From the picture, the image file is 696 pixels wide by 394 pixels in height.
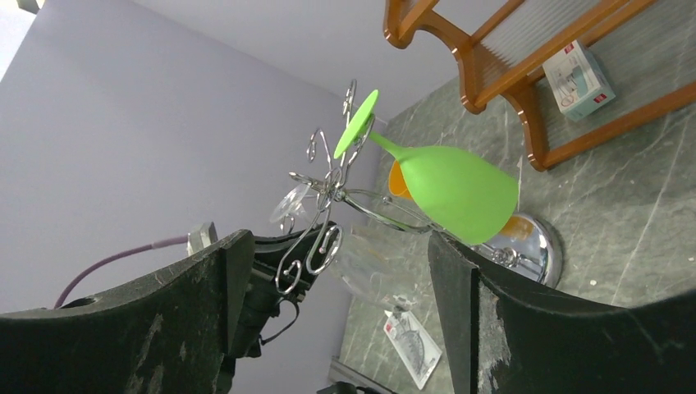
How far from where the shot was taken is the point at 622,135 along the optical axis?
456mm

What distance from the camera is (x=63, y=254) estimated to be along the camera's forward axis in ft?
2.33

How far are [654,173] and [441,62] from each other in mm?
523

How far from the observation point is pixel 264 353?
2.802 feet

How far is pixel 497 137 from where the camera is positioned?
0.66 meters

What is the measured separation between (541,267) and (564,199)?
0.342ft

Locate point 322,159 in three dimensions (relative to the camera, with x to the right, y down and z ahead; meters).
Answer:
(-0.092, -0.101, 1.009)

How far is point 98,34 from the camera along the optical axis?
808 mm

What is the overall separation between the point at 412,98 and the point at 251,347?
0.76 m

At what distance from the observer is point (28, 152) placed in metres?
0.72

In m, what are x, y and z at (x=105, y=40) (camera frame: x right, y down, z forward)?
(-0.575, -0.357, 0.812)

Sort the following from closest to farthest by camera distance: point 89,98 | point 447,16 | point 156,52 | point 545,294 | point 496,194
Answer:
1. point 545,294
2. point 496,194
3. point 447,16
4. point 89,98
5. point 156,52

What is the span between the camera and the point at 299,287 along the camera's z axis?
1.460 feet

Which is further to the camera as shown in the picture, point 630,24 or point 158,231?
point 158,231

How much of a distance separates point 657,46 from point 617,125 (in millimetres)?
118

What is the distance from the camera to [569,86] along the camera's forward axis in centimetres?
49.1

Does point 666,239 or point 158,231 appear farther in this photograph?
point 158,231

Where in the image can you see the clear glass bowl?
[386, 263]
